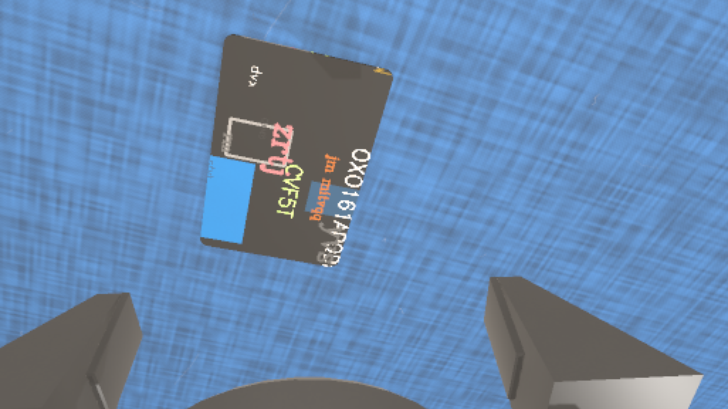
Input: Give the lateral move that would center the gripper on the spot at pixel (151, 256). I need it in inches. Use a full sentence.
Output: Seen from the wrist camera, the spot at pixel (151, 256) is offset from the fingertips by 2.6 in left.
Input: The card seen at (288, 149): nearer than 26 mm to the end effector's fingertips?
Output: no
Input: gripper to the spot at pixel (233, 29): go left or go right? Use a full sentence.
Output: To line up with the spot at pixel (233, 29), the gripper must shift left.
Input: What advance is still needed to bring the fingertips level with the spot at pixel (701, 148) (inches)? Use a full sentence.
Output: Depth-wise, along the approach, the spot at pixel (701, 148) lies in front of the fingers by 2.0 in.
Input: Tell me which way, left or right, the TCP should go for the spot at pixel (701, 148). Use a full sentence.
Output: Relative to the end effector, the spot at pixel (701, 148) falls on the right.
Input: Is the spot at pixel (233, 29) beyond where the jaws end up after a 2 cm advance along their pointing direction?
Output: yes
